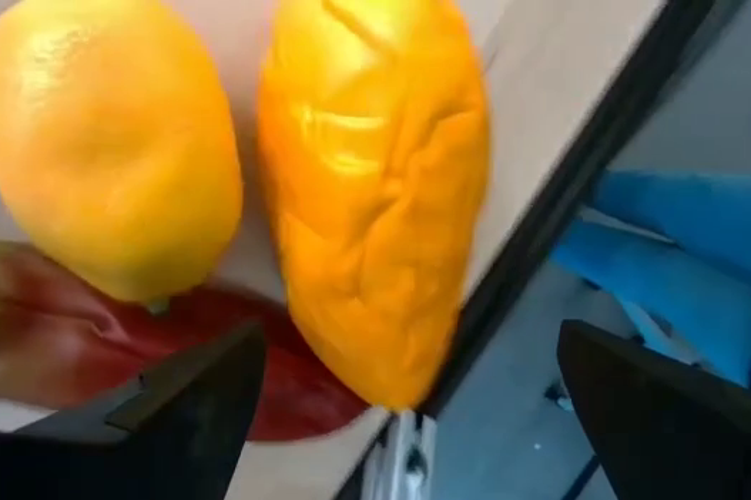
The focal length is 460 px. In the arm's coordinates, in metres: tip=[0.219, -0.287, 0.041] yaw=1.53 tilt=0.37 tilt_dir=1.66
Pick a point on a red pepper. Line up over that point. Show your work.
Red pepper: pixel (33, 341)
Where the gripper would land: (417, 334)
Gap right in the picture ≈ -0.084 m
Gap up in the picture ≈ 0.004 m
Picture right, in the arm's axes = (cos(yaw), sin(yaw)) = (cos(1.53), sin(1.53)) = (0.041, 0.999)
Picture up, in the arm's axes = (-sin(yaw), cos(yaw)) = (-0.999, 0.041)
Move = gap right × picture right + gap up × picture up = -0.084 × (0.041, 0.999) + 0.004 × (-0.999, 0.041) = (-0.007, -0.084) m
Target = tip + move = (0.219, -0.287) + (-0.007, -0.084) = (0.212, -0.371) m
Length of the move = √((-0.007)² + (-0.084)²) = 0.084 m
Lined up already (within 0.02 m)? 0.084 ≥ 0.02, so no
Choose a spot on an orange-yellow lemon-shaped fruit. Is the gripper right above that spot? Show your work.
Orange-yellow lemon-shaped fruit: pixel (107, 121)
Where the gripper would land: (417, 334)
Gap right in the picture ≈ -0.059 m
Gap up in the picture ≈ 0.051 m
Picture right, in the arm's axes = (cos(yaw), sin(yaw)) = (cos(1.53), sin(1.53)) = (0.041, 0.999)
Picture up, in the arm's axes = (-sin(yaw), cos(yaw)) = (-0.999, 0.041)
Move = gap right × picture right + gap up × picture up = -0.059 × (0.041, 0.999) + 0.051 × (-0.999, 0.041) = (-0.053, -0.057) m
Target = tip + move = (0.219, -0.287) + (-0.053, -0.057) = (0.166, -0.344) m
Length of the move = √((-0.053)² + (-0.057)²) = 0.078 m
Lined up (within 0.02 m)? 0.078 ≥ 0.02, so no
